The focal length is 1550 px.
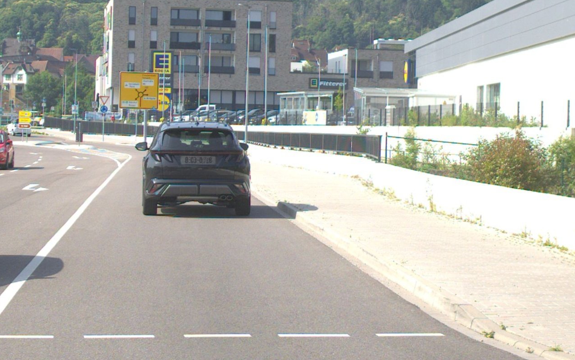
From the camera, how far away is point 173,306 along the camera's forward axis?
43.1 feet

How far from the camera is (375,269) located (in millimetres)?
16830

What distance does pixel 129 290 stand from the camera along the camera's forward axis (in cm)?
1425

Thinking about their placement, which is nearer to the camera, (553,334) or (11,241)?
(553,334)

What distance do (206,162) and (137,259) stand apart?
322 inches

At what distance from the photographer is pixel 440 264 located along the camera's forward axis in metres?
16.1

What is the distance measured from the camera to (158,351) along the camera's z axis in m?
10.5

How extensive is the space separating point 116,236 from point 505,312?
9.93m

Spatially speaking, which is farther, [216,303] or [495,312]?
[216,303]

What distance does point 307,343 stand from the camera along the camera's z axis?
10907 mm

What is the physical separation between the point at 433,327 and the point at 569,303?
147cm

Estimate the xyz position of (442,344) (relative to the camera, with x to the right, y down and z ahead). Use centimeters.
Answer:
(109, 115, 1103)

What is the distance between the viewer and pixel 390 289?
14.7 meters

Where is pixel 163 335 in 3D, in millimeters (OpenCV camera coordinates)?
(-891, 1108, 11132)

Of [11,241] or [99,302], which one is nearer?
[99,302]

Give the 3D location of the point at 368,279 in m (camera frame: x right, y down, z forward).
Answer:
(0.81, 0.99, 15.61)

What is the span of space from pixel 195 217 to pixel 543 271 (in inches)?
440

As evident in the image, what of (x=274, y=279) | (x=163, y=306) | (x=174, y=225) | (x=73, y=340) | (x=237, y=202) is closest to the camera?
(x=73, y=340)

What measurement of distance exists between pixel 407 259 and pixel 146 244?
4.34 metres

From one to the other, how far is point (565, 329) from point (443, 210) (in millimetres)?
15179

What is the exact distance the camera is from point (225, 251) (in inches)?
742

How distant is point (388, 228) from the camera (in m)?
21.5

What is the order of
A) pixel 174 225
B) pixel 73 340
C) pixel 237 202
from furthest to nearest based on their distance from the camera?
pixel 237 202
pixel 174 225
pixel 73 340
